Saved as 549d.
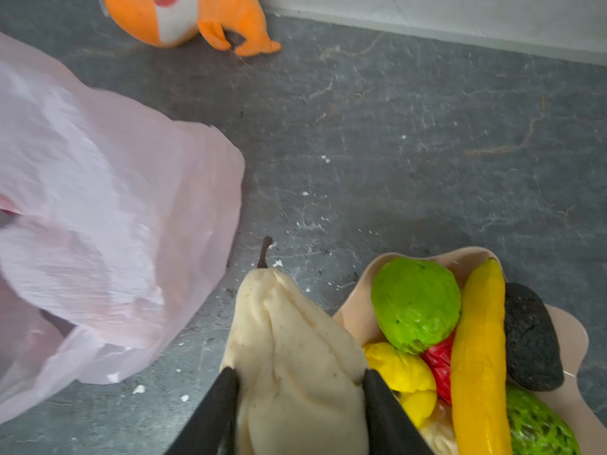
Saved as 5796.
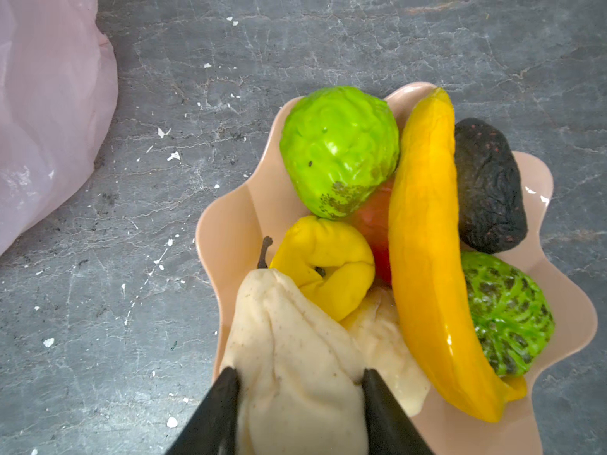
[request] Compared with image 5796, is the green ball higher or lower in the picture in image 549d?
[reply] lower
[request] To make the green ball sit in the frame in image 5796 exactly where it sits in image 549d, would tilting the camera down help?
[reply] no
